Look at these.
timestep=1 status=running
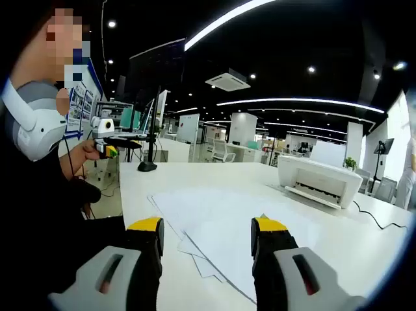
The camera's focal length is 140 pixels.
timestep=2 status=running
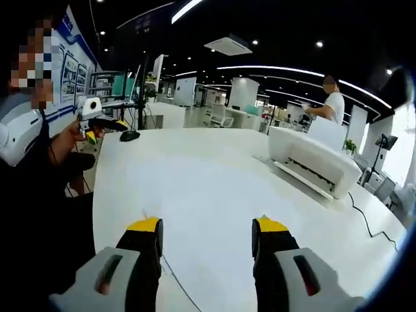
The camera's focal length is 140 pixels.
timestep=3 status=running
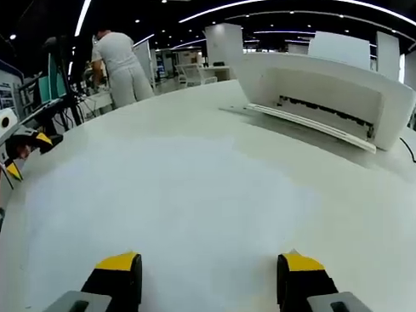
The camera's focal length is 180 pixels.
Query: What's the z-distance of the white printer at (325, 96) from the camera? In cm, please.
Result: 31.0
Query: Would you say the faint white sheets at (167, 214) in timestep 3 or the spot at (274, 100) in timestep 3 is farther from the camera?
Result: spot at (274, 100) in timestep 3
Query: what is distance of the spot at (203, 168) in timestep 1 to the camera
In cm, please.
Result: 77.1
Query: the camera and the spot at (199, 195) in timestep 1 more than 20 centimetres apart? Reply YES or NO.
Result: YES
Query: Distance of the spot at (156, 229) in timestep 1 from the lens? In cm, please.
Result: 8.0
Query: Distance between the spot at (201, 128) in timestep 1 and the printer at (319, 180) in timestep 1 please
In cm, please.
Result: 496.4
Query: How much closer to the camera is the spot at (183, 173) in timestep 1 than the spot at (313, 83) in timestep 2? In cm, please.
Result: 254.2
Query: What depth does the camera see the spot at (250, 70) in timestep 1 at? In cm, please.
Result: 286.7
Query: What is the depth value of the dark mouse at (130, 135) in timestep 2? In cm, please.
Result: 51.4
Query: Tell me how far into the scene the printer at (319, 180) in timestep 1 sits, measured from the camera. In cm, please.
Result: 42.9
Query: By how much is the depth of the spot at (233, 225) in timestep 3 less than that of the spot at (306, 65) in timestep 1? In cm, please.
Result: 169.4
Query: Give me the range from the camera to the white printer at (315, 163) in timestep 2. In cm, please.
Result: 39.4
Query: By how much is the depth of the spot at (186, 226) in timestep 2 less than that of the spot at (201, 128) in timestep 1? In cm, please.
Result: 498.0
